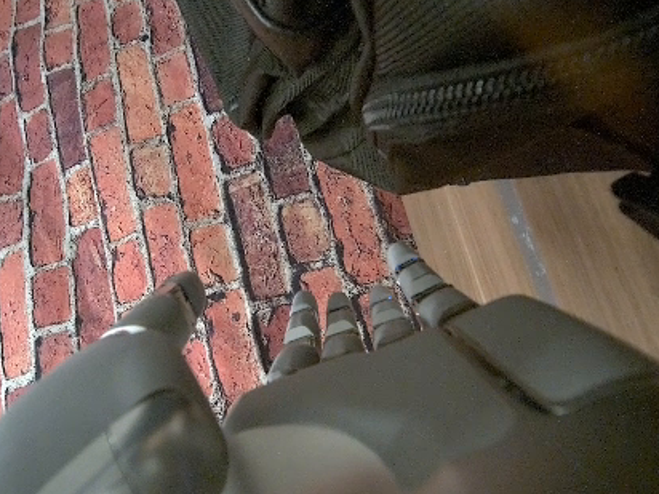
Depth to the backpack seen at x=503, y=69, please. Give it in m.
0.077 metres.

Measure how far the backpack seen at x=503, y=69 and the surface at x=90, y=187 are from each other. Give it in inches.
25.3 inches.

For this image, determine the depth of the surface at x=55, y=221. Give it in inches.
21.3 inches.

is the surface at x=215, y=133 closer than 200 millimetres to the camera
No.

